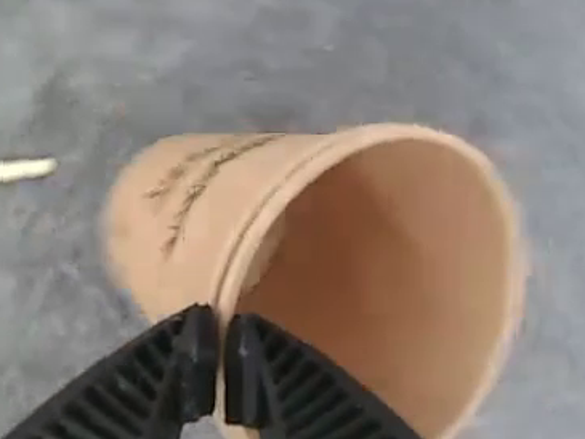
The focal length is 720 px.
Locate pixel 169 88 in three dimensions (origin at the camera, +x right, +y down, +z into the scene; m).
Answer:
(-0.038, -0.040, 0.222)

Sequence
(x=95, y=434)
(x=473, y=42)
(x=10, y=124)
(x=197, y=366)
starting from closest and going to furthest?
(x=95, y=434)
(x=197, y=366)
(x=10, y=124)
(x=473, y=42)

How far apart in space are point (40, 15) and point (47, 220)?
61 mm

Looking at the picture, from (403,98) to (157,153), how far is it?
0.084m

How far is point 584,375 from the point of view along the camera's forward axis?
26.9 centimetres

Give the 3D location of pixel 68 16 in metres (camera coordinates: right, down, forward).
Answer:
(-0.067, -0.060, 0.213)

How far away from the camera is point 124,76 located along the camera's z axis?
21.8 centimetres

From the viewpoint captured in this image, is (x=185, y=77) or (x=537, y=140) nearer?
(x=185, y=77)

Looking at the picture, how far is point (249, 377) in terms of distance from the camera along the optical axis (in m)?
0.117

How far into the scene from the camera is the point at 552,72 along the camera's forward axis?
25.2cm

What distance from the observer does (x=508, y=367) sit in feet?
0.858

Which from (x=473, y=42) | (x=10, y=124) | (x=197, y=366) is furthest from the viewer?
(x=473, y=42)

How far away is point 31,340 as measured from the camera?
220mm

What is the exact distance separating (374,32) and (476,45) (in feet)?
0.120

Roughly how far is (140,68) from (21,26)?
3.6 cm

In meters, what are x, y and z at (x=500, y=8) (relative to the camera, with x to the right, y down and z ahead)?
(0.070, -0.071, 0.245)

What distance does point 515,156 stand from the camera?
253 millimetres

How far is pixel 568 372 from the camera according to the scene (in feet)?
0.878

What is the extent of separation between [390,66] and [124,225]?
0.330 feet

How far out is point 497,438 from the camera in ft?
0.866

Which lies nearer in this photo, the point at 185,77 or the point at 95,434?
the point at 95,434

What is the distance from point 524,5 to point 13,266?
0.614 feet

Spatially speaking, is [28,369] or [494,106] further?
[494,106]
